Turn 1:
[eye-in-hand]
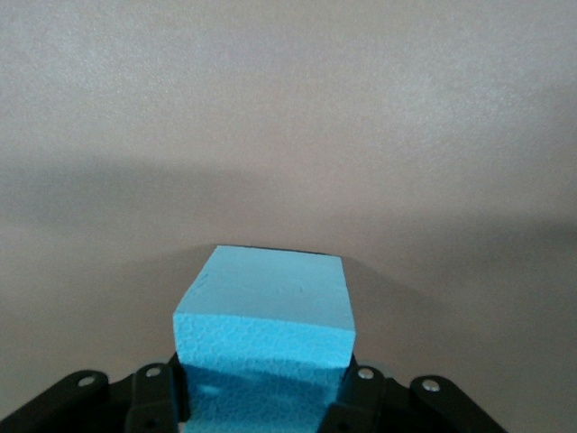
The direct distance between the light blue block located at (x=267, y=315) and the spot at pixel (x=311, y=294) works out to 2.3 centimetres.
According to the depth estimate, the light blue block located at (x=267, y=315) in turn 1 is 11.6 centimetres from the camera.
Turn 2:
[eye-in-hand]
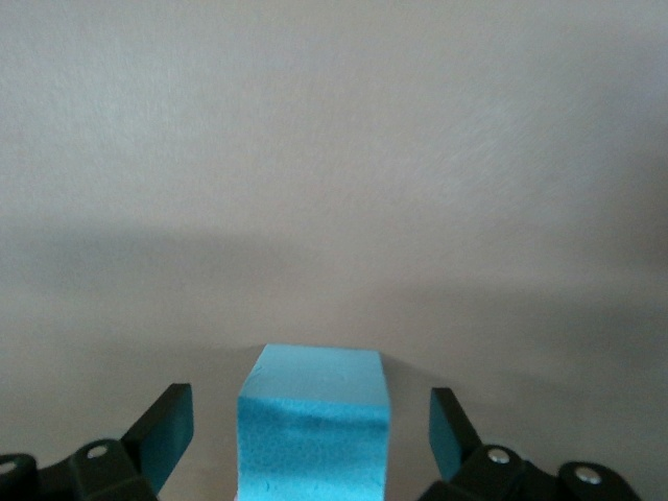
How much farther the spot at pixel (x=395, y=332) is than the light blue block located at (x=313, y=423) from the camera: 5.7 centimetres.
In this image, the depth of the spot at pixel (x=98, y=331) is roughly 21.3 centimetres.
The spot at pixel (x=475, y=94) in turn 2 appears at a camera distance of 19.2 centimetres.
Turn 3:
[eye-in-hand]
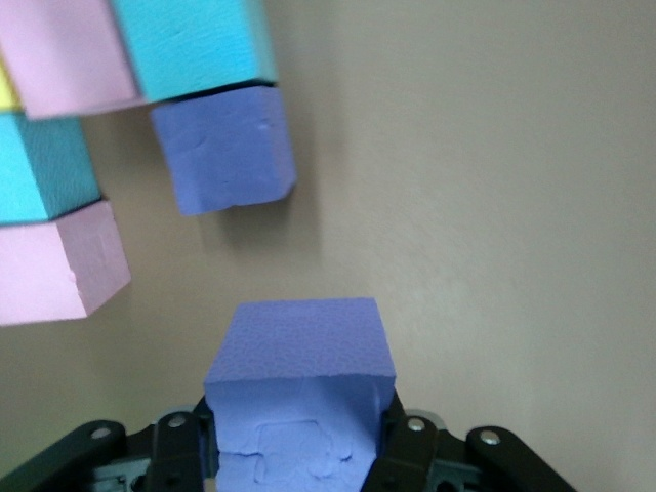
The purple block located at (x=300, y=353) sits 13.4 centimetres from the camera.
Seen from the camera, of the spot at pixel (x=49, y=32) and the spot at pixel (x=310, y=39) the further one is the spot at pixel (x=310, y=39).
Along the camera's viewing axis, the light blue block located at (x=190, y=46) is 18.9 centimetres out.
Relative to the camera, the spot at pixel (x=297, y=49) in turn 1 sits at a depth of 15.4 centimetres.
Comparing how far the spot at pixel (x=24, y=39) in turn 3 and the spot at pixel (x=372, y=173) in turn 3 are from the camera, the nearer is the spot at pixel (x=24, y=39) in turn 3.
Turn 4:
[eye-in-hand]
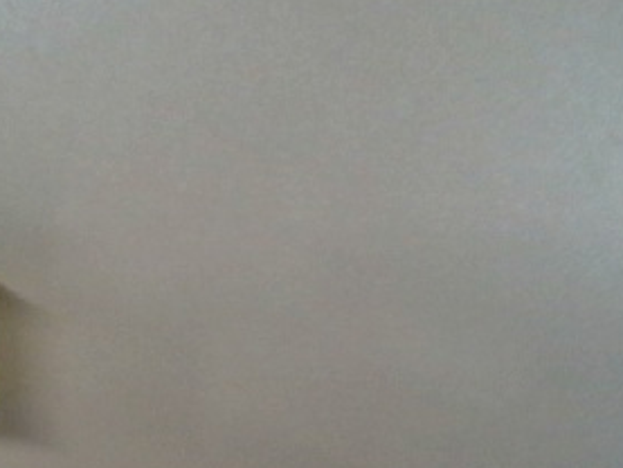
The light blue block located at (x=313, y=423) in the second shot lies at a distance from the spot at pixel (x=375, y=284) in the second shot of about 7.8 centimetres.
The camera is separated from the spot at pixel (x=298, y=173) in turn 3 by 26.7 centimetres.
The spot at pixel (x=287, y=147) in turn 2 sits 19.8 centimetres from the camera.
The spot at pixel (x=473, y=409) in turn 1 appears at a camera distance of 9.7 centimetres.
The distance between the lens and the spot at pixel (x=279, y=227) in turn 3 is 28.1 centimetres.
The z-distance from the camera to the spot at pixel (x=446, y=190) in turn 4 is 36.9 centimetres.
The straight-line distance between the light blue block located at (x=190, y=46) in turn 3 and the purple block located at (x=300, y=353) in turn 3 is 15.5 centimetres.
